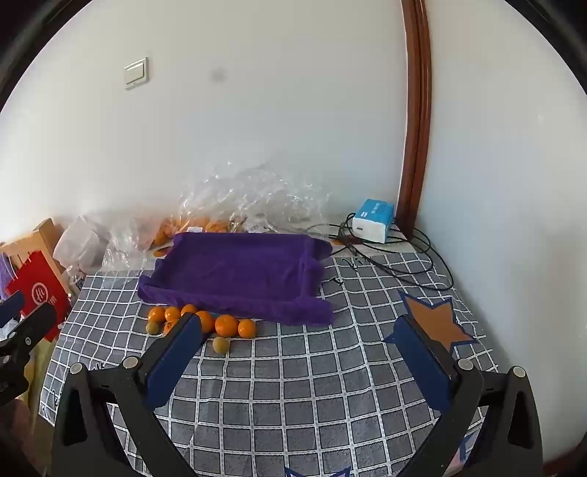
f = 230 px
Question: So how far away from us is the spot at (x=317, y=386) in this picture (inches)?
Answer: About 10.8 in from the camera.

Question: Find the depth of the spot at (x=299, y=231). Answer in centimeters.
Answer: Its depth is about 58.1 cm.

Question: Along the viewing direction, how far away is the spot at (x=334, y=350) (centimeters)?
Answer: Its depth is about 32.3 cm.

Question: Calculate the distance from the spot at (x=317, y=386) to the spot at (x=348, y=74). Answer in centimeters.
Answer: Best guess: 69.6 cm.

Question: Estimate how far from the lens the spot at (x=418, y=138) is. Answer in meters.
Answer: Roughly 0.531 m.

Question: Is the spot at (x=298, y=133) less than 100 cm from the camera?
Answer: Yes

